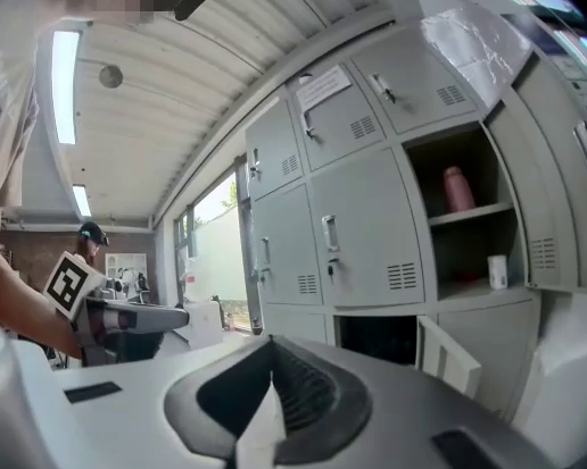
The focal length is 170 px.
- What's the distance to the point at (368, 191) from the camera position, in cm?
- Its depth is about 47.0 centimeters.
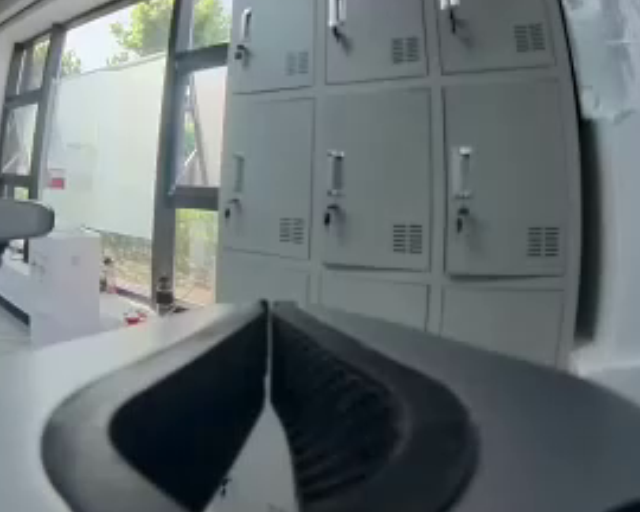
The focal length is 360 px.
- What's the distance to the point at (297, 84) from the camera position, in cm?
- Its depth is about 87.0 centimeters.
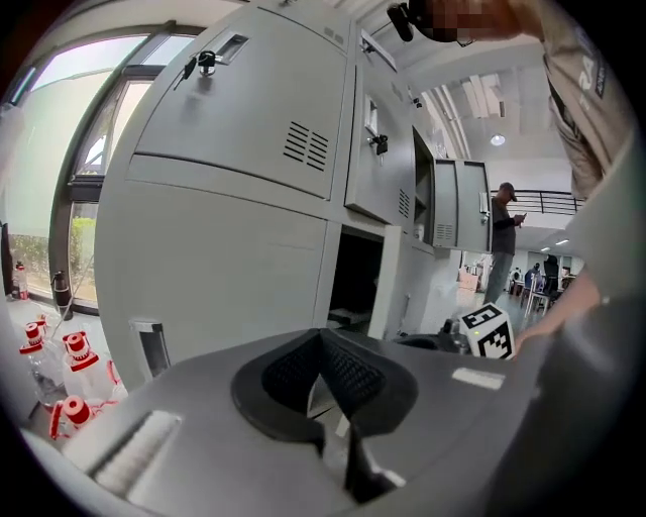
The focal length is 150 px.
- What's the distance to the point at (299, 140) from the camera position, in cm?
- Its depth is about 18.7 centimeters.
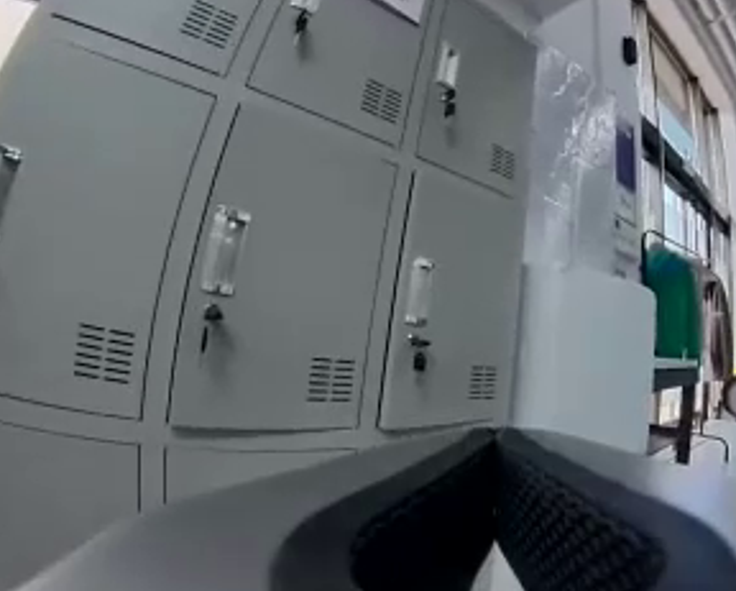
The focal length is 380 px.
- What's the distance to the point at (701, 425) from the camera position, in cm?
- Its depth is about 271.8 centimeters.
